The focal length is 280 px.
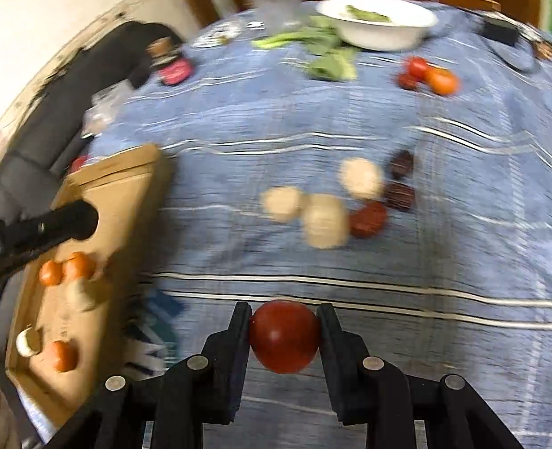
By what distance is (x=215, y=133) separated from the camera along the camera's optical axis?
0.987 ft

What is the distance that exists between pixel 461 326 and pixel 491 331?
0.02 m

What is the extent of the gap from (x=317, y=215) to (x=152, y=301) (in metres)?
0.15

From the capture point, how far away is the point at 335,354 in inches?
3.30

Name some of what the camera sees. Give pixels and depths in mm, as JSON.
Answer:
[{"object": "blue cloth", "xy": [443, 333], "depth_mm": 138}, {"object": "white bowl", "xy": [393, 34], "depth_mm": 250}, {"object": "red round fruit", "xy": [284, 336], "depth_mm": 101}]

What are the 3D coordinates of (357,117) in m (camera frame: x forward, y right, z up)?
(0.245, 0.078, 0.104)

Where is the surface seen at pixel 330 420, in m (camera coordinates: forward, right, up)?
(0.135, 0.033, -0.118)

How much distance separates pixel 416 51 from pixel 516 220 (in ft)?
0.86

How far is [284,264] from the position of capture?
196 mm

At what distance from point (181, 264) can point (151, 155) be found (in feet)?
0.44

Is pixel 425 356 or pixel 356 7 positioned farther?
pixel 356 7

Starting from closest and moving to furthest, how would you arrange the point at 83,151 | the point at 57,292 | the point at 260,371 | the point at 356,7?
the point at 260,371
the point at 57,292
the point at 356,7
the point at 83,151

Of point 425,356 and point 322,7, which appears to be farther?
point 322,7

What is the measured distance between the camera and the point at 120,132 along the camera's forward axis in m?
0.38

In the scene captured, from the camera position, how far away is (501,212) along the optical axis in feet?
0.52

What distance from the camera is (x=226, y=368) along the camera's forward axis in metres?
0.08

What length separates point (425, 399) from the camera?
6.1 cm

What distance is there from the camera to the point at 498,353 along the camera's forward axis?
116 mm
